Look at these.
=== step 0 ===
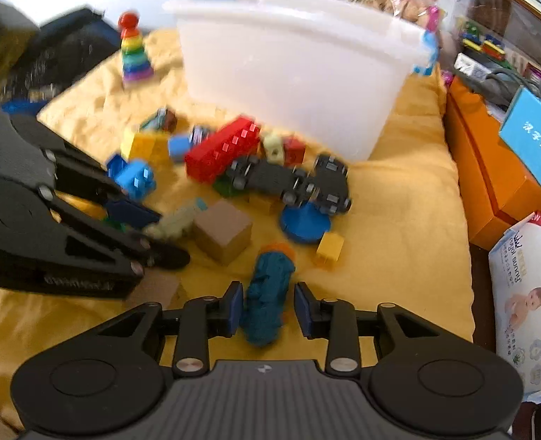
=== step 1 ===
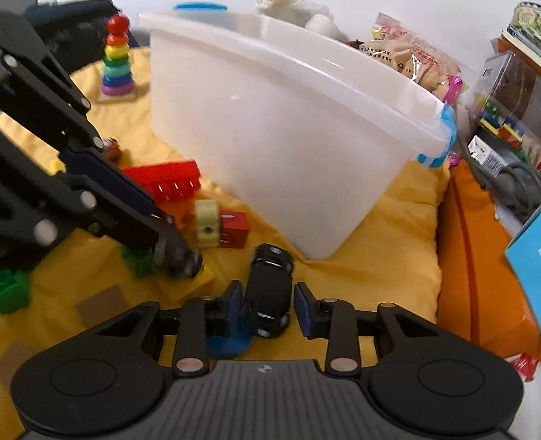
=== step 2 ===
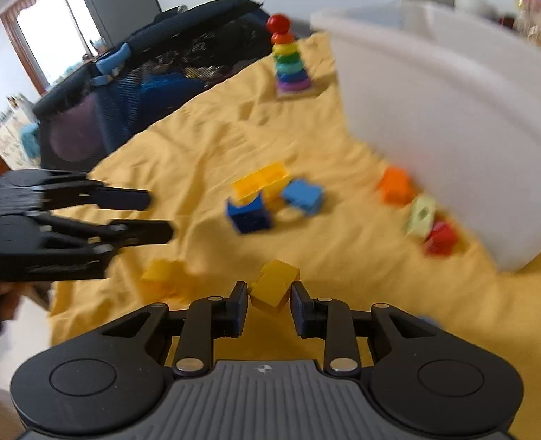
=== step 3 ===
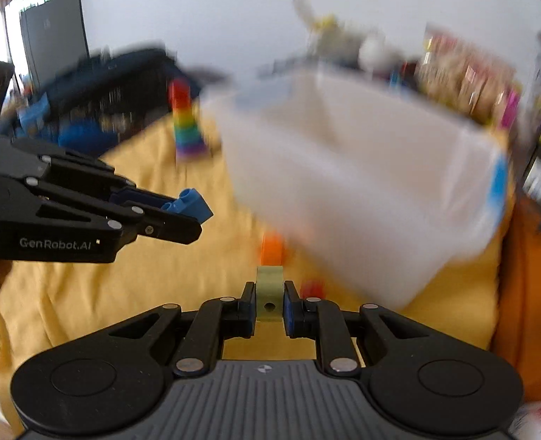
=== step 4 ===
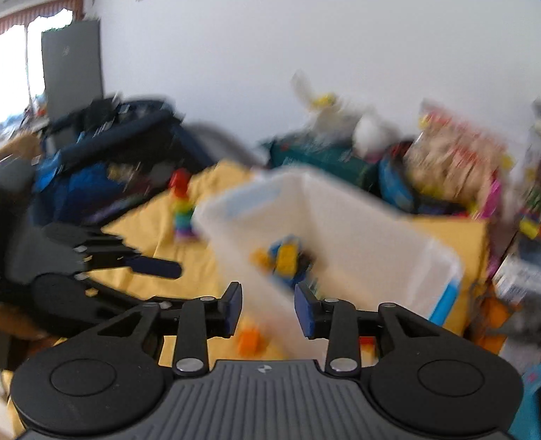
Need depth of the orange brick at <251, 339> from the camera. 28.0 cm
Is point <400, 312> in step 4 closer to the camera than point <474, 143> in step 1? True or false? true
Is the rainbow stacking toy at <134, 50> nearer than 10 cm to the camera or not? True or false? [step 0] false
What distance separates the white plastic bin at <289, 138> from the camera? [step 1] 15.0 cm
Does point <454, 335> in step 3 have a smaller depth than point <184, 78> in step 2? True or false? true
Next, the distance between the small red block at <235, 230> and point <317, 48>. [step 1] 22.2 cm
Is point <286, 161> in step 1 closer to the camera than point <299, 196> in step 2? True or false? true
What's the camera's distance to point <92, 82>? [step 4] 164.0 cm
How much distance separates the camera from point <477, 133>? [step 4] 41.2 cm
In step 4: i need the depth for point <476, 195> 36.7 cm
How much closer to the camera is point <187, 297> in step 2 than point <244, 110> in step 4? 71.7 cm
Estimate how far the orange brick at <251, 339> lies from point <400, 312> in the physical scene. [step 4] 23.5 cm
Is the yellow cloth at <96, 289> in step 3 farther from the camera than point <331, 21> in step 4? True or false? false
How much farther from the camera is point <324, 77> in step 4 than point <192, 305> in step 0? 56.4 cm
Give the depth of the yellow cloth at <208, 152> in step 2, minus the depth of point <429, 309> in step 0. 12.6 cm
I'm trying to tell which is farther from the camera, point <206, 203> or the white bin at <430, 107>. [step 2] point <206, 203>
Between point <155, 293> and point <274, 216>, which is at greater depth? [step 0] point <274, 216>
